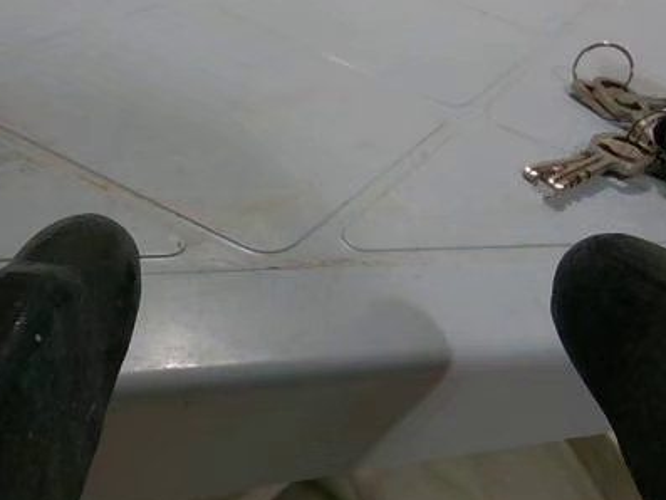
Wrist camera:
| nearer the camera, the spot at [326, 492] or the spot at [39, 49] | the spot at [39, 49] |
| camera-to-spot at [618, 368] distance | 9 cm |
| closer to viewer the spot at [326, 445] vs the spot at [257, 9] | the spot at [326, 445] |
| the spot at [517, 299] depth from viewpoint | 16 cm |
